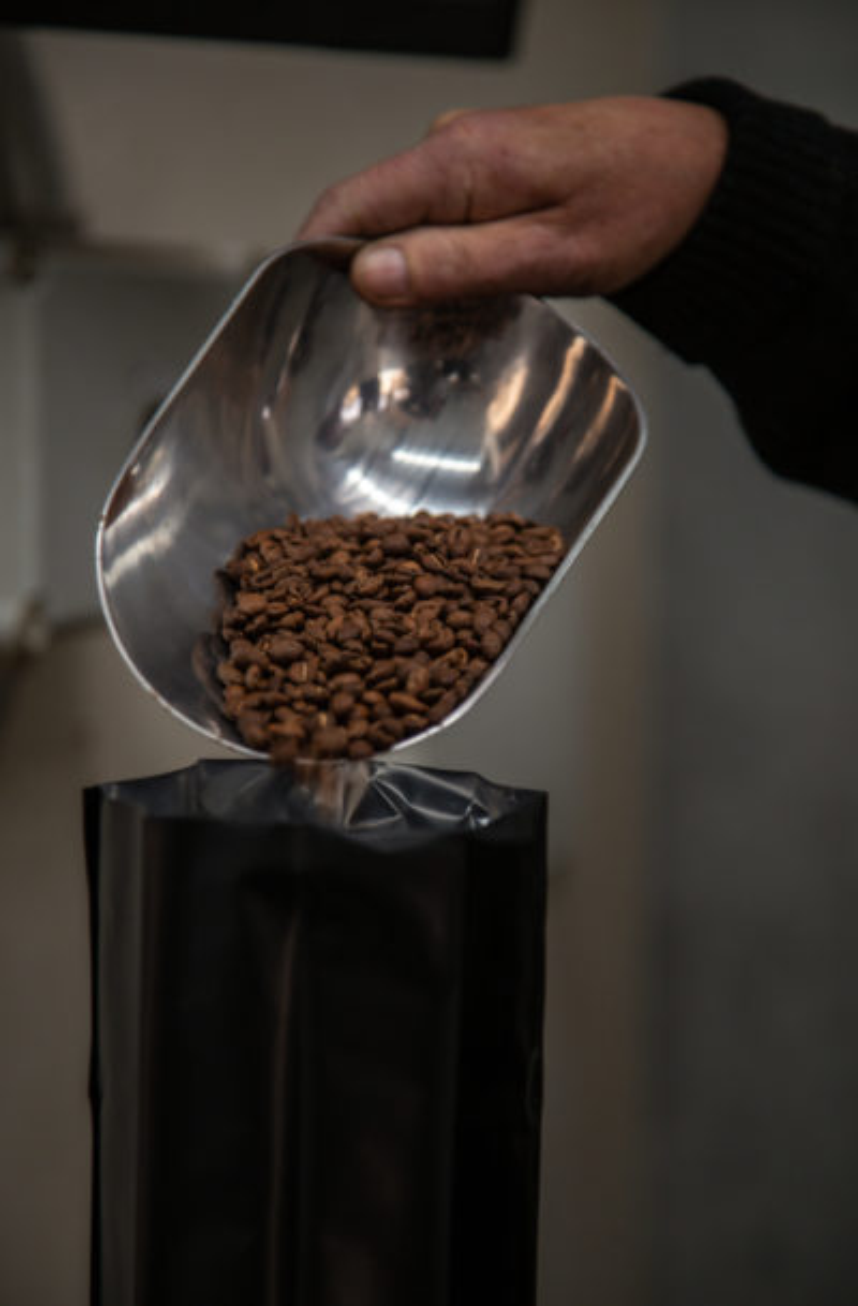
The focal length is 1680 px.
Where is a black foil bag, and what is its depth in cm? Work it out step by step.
Position in the image: (314, 1036)
Edge pixels: (314, 770), (314, 1302)
Size in the image = 1302 - 770 = 532 px
Actual size ~ 14.4 cm
Depth = focal length * actual size / size in the image = 1680 * 14.4 / 532 = 45.5 cm
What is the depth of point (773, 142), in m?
0.636
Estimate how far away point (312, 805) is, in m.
0.466
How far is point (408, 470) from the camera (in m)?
0.608
